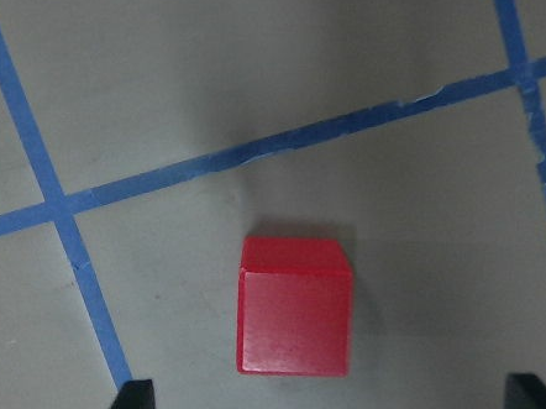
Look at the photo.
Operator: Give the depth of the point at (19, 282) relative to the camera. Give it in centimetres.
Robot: That's 28.8 cm.
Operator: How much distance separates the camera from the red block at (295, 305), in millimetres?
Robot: About 238 mm from the camera.
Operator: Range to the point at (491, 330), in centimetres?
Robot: Somewhere near 29.9 cm.
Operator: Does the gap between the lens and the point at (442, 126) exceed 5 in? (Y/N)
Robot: Y
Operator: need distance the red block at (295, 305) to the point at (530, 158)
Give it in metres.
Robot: Around 0.141 m.
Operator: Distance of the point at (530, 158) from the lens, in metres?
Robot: It's 0.280 m away.
